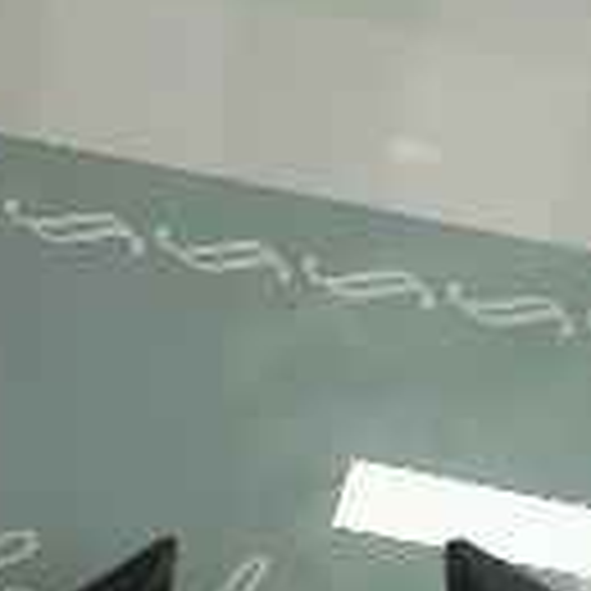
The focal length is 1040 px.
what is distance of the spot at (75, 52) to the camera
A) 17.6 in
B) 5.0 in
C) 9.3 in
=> C)
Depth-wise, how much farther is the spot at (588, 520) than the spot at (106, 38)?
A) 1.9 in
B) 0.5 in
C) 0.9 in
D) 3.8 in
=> A)
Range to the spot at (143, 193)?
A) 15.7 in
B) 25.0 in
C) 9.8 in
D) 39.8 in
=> C)
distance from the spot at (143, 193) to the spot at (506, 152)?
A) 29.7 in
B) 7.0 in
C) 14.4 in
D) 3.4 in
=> D)
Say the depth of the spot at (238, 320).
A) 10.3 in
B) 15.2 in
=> A)
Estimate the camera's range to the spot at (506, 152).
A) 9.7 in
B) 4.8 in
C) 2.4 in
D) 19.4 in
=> A)
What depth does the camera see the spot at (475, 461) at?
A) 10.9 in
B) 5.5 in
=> A)
